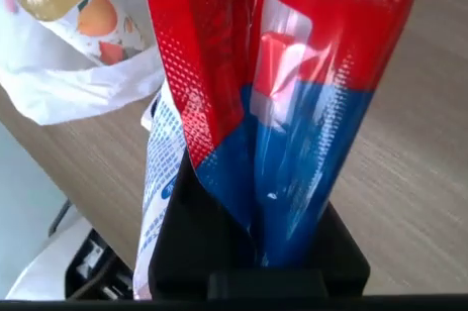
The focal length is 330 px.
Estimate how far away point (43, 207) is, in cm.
125.0
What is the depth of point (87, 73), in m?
0.31
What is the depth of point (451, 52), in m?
0.30
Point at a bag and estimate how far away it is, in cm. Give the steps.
Pixel: (280, 18)
Opposite edges: (156, 32), (361, 119)
Size in pixels = √((361 − 156)² + (119 − 32)²) = 223 px
Actual size ≈ 4.0 cm
Depth = focal length × actual size / size in pixels = 330 × 4.0 / 223 = 5.9 cm
